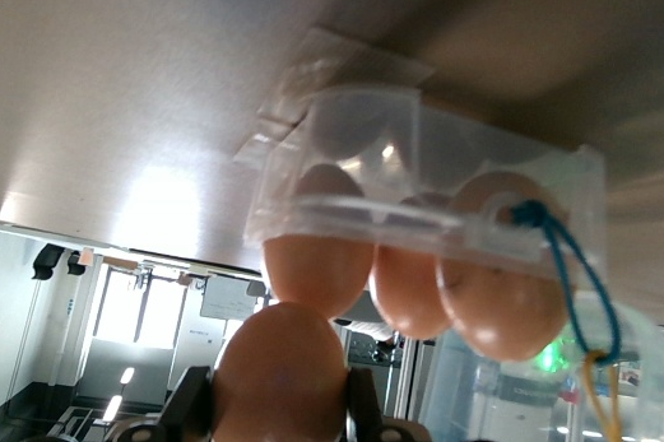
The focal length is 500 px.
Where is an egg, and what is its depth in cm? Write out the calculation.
Pixel: (281, 372)
Edge pixels: (213, 399), (346, 399)
Size in the image = 346 − 213 = 133 px
Real size ≈ 3.8 cm
Depth = focal length × real size ÷ size in the image = 500 × 3.8 ÷ 133 = 14.3 cm
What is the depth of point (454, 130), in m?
0.132
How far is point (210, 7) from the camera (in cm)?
10.5
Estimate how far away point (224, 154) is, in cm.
21.9
